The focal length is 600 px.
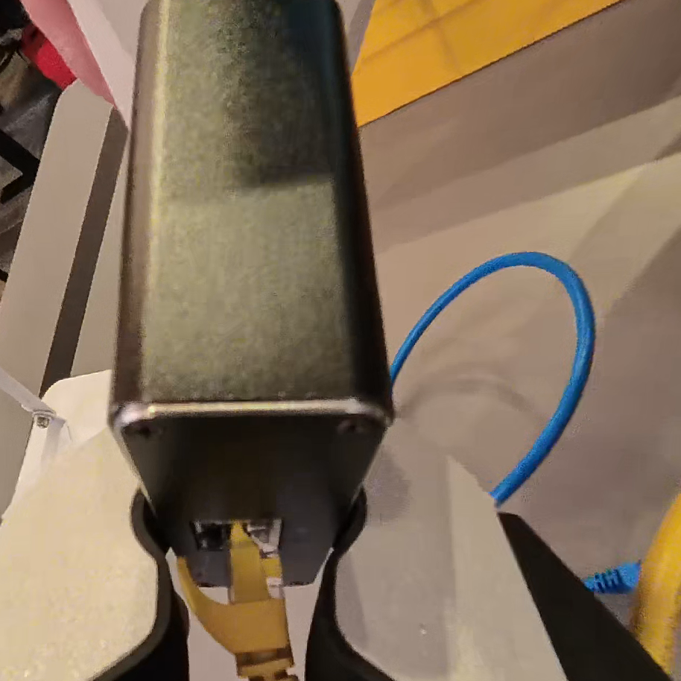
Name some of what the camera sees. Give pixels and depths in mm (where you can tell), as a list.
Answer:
- switch (244,214): 68 mm
- yellow cord (264,664)

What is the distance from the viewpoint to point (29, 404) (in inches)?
19.46

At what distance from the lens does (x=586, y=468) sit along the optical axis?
11.74 inches

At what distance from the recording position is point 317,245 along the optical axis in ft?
0.220

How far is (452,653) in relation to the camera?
68 mm

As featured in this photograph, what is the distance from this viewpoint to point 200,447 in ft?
0.195

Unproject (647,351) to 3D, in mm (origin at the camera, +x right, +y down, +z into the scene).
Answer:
(140, 12, 314)

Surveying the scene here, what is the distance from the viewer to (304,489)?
0.070 meters

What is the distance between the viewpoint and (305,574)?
101 millimetres

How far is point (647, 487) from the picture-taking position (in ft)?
0.927
